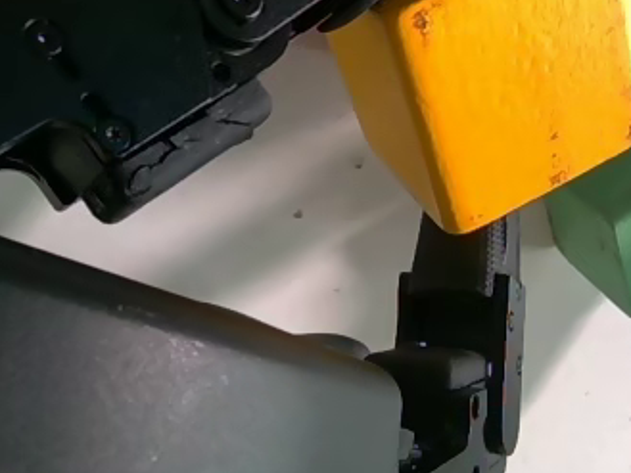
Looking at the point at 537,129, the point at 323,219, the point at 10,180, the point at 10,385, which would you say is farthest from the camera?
the point at 323,219

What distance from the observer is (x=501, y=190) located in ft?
0.438

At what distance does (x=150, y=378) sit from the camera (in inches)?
2.60

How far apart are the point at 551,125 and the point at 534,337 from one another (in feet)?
0.617

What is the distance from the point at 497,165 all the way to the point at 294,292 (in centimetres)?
13.7

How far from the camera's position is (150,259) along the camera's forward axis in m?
0.233

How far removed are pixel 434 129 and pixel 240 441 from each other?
0.219ft

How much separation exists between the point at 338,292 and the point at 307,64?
8.4cm

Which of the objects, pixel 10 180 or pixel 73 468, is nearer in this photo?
pixel 73 468

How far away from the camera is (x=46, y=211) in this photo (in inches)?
8.57

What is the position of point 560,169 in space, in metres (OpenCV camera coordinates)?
(0.046, -0.013, 0.139)

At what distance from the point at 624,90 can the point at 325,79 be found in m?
0.103

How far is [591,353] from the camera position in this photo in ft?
1.045

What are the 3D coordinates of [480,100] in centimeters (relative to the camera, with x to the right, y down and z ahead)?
(2.7, -2.2, 12.2)

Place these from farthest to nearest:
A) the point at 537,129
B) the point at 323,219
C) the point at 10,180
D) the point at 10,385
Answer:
the point at 323,219 > the point at 10,180 > the point at 537,129 > the point at 10,385

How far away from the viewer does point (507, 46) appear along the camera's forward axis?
11.9 cm

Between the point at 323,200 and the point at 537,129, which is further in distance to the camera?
the point at 323,200

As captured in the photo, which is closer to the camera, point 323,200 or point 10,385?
point 10,385

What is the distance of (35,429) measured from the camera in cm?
5.8

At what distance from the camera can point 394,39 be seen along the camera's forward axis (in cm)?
11.3

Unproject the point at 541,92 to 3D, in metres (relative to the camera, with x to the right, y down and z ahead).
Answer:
(0.039, -0.025, 0.127)

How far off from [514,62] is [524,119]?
0.45 inches

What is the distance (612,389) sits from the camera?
1.098ft
